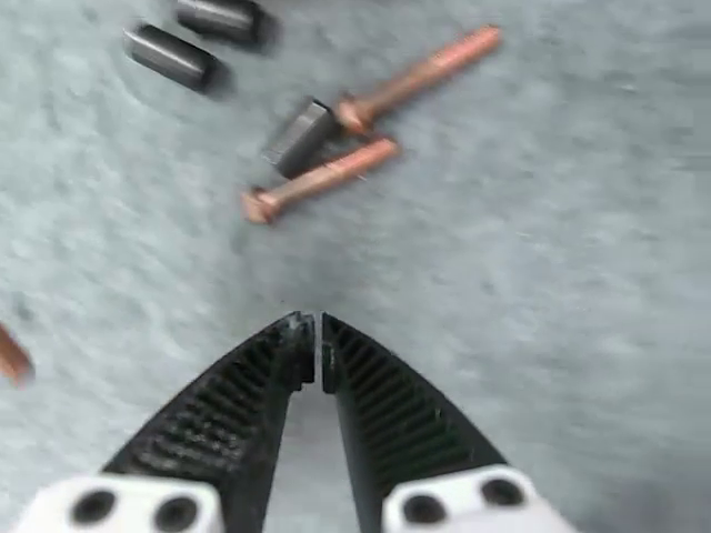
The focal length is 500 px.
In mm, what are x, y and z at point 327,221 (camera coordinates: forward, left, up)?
(238, 10, 18)

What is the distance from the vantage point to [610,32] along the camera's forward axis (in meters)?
0.20

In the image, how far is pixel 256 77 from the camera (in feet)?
0.75

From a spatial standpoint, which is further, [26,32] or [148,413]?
[148,413]

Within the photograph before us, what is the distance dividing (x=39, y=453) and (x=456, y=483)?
1.048 ft

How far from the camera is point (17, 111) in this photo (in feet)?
0.83

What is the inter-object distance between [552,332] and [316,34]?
17.0 cm

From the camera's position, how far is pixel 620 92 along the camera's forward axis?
0.672 ft

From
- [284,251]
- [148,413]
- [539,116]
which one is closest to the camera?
[539,116]

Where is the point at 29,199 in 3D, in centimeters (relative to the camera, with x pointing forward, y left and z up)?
(26.4, 16.7, 3.1)

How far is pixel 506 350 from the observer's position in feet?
0.78

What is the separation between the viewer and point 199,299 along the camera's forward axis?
0.26 m

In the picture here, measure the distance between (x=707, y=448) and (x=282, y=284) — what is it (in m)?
0.21

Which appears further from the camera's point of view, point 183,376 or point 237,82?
point 183,376

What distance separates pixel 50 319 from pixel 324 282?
0.16m

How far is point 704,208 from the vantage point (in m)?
0.21

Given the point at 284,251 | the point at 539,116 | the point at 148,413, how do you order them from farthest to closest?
the point at 148,413 → the point at 284,251 → the point at 539,116

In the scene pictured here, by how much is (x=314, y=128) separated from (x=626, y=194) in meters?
0.14

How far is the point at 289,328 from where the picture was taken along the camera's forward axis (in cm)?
12.2

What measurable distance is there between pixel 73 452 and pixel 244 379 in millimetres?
261

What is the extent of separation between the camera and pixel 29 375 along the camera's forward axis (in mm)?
294

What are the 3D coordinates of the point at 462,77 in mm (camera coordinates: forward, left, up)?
(214, -48, 77)
